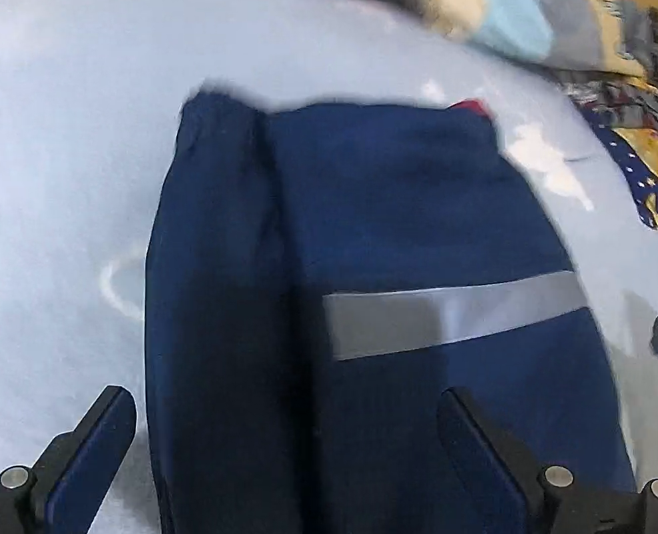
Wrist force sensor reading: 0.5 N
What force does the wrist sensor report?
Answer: 0.5 N
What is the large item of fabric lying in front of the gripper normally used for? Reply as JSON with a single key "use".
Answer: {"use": "being worn as clothing"}
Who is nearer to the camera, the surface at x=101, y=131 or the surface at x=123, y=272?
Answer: the surface at x=123, y=272
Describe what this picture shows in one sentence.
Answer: A folded navy garment with a grey stripe lies on a pale blue surface between a gripper's two fingers, with patterned fabric in the top right corner.
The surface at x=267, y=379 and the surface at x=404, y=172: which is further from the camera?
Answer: the surface at x=404, y=172
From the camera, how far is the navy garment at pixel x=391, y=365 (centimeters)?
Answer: 16 centimeters
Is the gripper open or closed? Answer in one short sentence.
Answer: The gripper is open.
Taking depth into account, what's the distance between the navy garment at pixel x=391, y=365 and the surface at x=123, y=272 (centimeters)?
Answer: 13 centimeters
